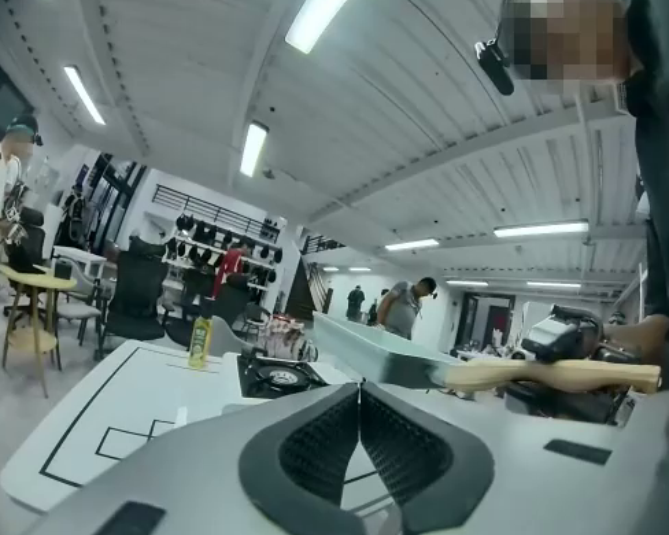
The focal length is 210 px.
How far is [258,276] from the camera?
3.732 meters

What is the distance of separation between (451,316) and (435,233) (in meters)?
2.170

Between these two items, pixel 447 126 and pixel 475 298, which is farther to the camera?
pixel 475 298

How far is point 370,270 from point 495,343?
3.315m

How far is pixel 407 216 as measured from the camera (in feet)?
10.984

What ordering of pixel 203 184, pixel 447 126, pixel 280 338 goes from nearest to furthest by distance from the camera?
pixel 447 126, pixel 280 338, pixel 203 184

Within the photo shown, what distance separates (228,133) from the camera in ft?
8.006

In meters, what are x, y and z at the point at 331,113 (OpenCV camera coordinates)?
(-0.065, -1.557, 1.837)

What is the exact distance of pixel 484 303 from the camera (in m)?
4.260

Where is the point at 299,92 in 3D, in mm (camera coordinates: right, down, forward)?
(-368, -1672, 1667)

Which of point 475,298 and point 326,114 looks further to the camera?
point 475,298

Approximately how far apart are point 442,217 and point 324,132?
2.188 m

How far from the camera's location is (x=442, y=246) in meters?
3.744

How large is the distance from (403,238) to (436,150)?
2509 mm

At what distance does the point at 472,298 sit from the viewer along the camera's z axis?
435.3cm

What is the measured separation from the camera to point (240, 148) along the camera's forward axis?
8.004 feet

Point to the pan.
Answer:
(379, 350)

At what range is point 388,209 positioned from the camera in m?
3.320
